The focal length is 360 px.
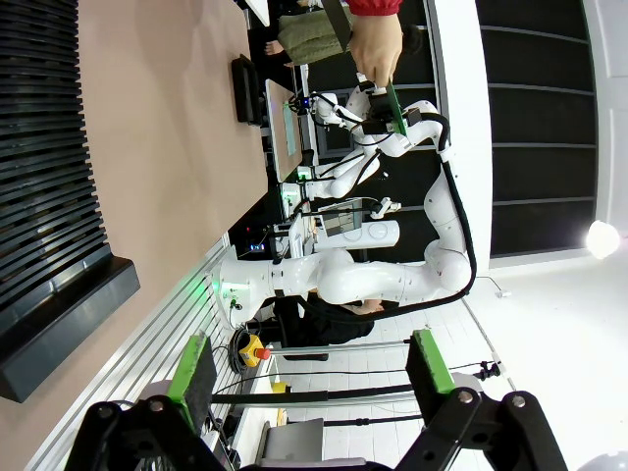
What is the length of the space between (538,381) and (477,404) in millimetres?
3653

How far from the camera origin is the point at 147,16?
398mm

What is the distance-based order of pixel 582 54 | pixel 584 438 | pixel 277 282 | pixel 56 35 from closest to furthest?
pixel 56 35, pixel 277 282, pixel 584 438, pixel 582 54

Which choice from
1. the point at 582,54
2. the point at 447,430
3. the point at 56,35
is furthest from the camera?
the point at 582,54

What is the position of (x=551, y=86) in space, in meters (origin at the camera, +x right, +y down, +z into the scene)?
(3.536, -2.284, 4.075)

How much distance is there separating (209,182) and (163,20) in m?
0.307

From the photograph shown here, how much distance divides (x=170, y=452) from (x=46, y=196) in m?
0.242

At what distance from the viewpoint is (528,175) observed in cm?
457.9

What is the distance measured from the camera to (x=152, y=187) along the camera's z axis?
1.430 feet

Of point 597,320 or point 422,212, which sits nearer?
point 597,320

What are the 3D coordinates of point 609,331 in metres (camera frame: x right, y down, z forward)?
(3.497, 1.064, 3.040)

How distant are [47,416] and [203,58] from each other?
0.652m

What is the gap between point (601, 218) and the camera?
4509 mm

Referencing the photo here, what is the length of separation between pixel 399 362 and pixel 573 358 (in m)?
1.930

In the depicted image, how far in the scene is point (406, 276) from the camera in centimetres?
94.7

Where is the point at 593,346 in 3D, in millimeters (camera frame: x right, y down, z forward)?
(3093, 1171, 2931)

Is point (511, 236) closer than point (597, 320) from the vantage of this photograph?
No

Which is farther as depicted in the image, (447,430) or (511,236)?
(511,236)

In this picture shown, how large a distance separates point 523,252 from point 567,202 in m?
1.132

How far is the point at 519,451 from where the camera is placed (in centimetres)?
7.8

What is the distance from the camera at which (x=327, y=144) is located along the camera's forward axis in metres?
4.796

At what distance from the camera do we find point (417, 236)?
5.110 metres

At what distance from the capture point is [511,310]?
3910 mm
